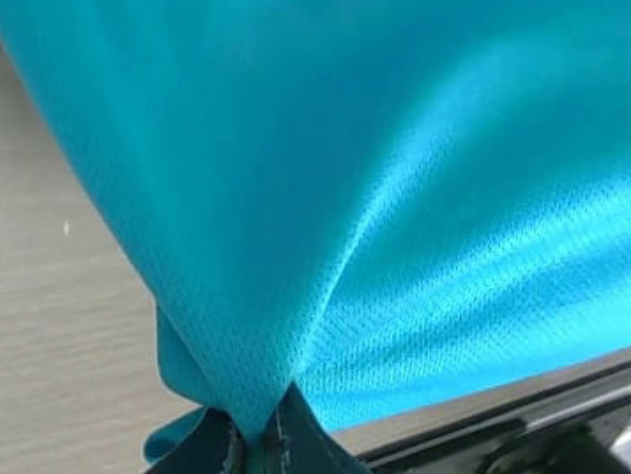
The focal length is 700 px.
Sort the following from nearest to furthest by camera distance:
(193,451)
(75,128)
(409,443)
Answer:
(193,451) → (75,128) → (409,443)

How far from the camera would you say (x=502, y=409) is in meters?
0.499

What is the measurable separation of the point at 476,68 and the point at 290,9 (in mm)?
44

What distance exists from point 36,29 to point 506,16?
109 millimetres

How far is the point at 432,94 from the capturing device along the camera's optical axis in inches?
6.14

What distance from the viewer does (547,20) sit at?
180 mm

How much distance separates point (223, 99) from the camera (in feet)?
0.486

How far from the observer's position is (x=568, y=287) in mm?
164

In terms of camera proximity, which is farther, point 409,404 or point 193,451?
point 409,404

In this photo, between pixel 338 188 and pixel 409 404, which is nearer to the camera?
pixel 338 188

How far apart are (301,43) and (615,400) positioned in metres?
0.545

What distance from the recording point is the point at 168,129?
0.139 metres

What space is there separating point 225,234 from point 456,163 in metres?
0.054

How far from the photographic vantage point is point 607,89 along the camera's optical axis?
0.173 m

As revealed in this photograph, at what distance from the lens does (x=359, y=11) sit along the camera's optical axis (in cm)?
16.7

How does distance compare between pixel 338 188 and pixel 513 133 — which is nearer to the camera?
pixel 338 188

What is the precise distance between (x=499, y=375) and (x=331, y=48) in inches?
3.51

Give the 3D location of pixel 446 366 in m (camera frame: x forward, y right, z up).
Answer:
(0.160, 0.030, -0.030)

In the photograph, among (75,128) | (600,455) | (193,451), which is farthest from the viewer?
(600,455)

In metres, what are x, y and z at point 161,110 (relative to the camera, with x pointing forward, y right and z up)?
(0.141, -0.031, 0.025)

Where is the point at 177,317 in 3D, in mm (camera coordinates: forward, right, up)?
(124, -25, -15)

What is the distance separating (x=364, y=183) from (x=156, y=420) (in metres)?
0.190

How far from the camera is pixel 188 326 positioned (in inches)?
4.86
